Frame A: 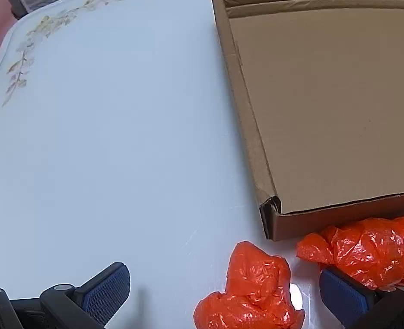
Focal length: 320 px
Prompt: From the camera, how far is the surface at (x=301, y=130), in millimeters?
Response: 198 millimeters

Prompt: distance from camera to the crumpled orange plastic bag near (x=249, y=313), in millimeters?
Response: 129 millimeters

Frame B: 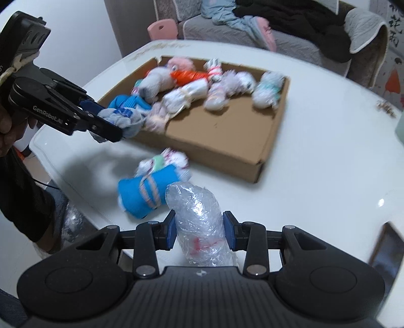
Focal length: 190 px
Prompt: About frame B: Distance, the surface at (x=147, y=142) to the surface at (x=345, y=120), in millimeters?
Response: 357 millimeters

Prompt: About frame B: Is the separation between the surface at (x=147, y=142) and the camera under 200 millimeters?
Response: No

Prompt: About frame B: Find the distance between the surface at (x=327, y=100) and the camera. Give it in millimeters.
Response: 300 millimeters

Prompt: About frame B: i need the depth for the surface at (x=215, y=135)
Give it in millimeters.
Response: 272 millimeters

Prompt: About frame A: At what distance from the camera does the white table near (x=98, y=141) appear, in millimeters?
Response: 231 millimeters

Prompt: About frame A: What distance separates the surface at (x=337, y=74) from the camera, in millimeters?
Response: 219 millimeters

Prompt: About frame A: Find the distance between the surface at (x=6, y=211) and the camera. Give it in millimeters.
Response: 216 millimeters

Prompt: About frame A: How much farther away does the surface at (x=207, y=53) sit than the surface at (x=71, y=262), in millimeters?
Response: 80 millimeters

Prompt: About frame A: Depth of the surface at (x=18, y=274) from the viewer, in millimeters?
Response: 187 millimeters

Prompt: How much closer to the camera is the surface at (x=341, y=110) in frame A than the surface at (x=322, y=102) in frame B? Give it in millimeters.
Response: 97 millimeters

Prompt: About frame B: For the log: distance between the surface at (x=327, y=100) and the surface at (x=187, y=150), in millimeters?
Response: 305 millimeters

